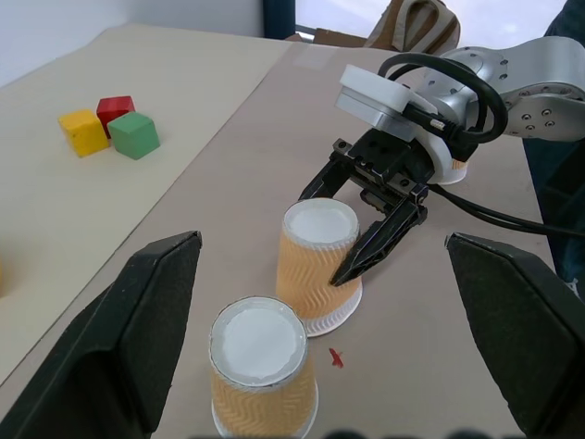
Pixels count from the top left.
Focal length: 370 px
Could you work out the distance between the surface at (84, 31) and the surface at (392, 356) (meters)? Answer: roughly 0.858 m
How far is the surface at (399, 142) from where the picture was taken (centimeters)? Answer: roughly 26.3 cm
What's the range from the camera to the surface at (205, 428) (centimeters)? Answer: roughly 23.4 cm
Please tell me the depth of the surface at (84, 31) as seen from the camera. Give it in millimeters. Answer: roughly 757 mm
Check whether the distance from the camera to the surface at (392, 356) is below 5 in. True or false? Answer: false
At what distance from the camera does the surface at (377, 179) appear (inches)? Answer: roughly 10.5 in
